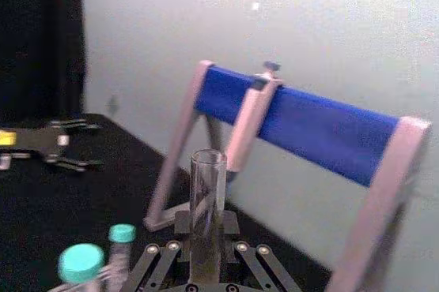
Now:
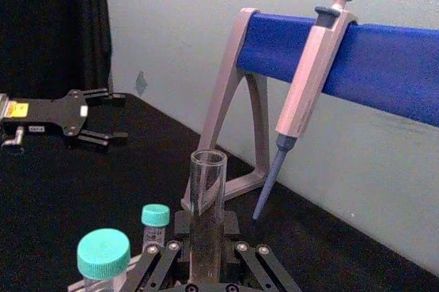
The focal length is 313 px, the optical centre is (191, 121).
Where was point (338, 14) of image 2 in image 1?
[268, 81]
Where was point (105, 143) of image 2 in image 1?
[81, 169]
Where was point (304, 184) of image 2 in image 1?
[252, 206]
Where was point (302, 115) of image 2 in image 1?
[241, 155]
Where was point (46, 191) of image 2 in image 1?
[22, 210]
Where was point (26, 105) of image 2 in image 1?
[12, 134]
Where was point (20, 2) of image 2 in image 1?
out of view
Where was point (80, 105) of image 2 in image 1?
[59, 135]
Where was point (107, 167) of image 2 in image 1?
[80, 188]
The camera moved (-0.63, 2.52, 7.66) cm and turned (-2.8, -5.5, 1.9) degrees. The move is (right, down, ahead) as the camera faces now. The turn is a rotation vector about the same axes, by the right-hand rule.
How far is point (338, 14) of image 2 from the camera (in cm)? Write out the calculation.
Same point in image 1: (268, 81)
Lens distortion: small
Without the rotation = (268, 81) rotated by (2.8, 5.5, -1.9) degrees = (300, 61)
Parallax in y = 61 - 14 = 47 px
Pixels from centre = 61 - 121 = -60 px
Depth = (focal length * move down - pixels from centre * move ahead) / parallax = (313 * 2.52 - (-60) * 7.66) / 47 = (788.76 - (-459.6)) / 47 = 1248.36 / 47 = 26.6 cm
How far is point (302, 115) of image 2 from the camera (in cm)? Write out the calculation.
Same point in image 1: (241, 155)
Lens distortion: small
Without the rotation = (241, 155) rotated by (2.8, 5.5, -1.9) degrees = (273, 138)
Parallax in x = 273 - 302 = -29 px
Pixels from centre = 273 - 191 = 82 px
Depth = (focal length * move right - pixels from centre * move ahead) / parallax = (313 * (-0.63) - 82 * 7.66) / (-29) = (-197.19 - 628.12) / (-29) = -825.31 / (-29) = 28.5 cm
